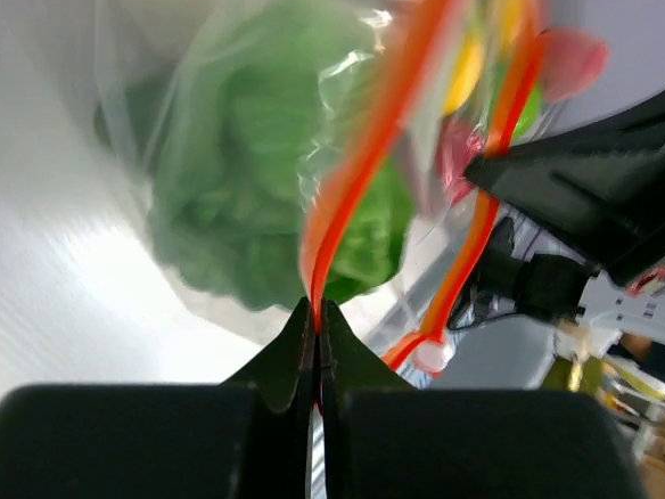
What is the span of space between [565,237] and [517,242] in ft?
1.814

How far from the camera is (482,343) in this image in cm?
73.6

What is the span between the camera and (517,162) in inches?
7.70

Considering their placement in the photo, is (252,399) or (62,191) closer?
(252,399)

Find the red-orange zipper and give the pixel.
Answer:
(353,165)

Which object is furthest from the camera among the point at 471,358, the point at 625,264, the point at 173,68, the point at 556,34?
the point at 471,358

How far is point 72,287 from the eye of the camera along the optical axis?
0.261 metres

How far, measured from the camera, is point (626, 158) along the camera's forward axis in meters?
0.184

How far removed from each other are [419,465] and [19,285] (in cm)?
27.7

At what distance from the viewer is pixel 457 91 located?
404 mm

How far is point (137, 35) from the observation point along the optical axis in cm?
25.5

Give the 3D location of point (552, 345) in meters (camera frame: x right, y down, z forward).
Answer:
(0.523, 0.228, 1.054)

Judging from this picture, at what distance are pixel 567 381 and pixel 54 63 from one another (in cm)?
130.4

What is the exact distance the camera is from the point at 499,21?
45.6 centimetres

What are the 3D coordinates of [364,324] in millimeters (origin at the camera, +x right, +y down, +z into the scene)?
(35, 82, 488)

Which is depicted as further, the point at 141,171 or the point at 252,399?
the point at 141,171

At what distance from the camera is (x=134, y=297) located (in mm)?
291

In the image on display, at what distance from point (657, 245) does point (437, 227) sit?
35.1cm
